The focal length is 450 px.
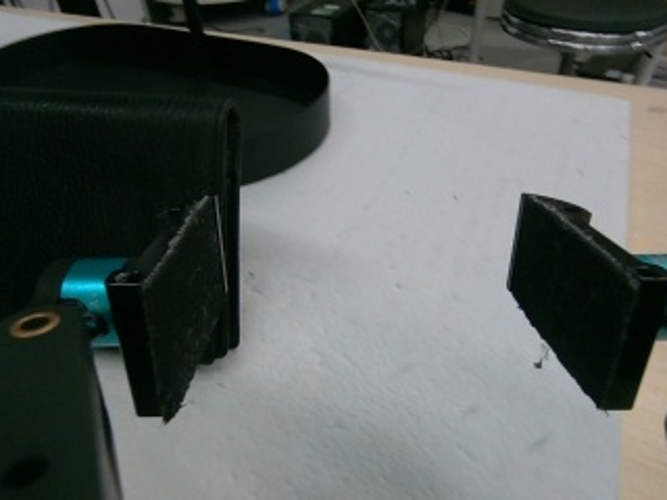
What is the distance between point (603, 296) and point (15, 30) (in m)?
0.663

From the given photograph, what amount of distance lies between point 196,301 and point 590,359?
7.5 centimetres

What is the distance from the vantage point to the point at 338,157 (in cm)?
27.5

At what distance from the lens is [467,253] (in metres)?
0.208

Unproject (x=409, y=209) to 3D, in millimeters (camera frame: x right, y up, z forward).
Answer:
(39, 21, 234)

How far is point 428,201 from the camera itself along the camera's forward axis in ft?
0.783

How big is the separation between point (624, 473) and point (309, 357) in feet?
0.349

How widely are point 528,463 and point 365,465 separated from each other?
50 millimetres

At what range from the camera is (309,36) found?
5.105 ft

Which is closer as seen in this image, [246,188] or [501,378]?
[501,378]

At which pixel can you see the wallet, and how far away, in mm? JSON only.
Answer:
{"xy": [55, 196], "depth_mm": 159}

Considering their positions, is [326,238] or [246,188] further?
[246,188]

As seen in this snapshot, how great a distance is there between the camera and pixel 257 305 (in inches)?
7.49

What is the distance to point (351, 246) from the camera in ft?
0.704

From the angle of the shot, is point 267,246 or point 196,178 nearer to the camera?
point 196,178

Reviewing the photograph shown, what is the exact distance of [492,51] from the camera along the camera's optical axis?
2.041 m

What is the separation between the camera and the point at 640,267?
0.075 metres

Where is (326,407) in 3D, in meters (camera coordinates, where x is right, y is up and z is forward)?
(-0.003, -0.054, 0.155)
